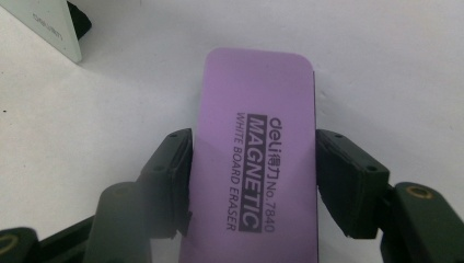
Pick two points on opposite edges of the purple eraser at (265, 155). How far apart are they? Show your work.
Actual size: about 4.1 cm
Edges: (194, 155), (314, 155)
Size in the image = 314 - 194 = 120 px
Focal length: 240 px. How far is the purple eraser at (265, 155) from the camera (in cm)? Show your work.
Depth = focal length * actual size / size in the image = 240 * 4.1 / 120 = 8.2 cm
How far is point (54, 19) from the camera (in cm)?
11.6
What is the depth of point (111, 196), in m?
0.060
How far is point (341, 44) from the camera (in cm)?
14.6
